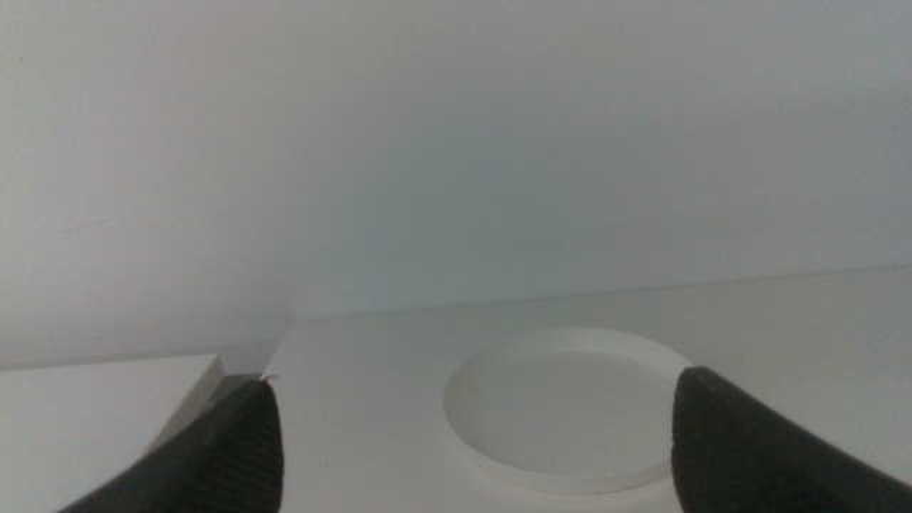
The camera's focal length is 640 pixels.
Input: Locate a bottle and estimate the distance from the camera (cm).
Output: I can't answer that: there isn't a bottle in the photo.
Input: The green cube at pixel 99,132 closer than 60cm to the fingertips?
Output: I can't tell, because I don't see any green cube.
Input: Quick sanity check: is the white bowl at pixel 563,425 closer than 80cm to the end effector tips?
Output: Yes
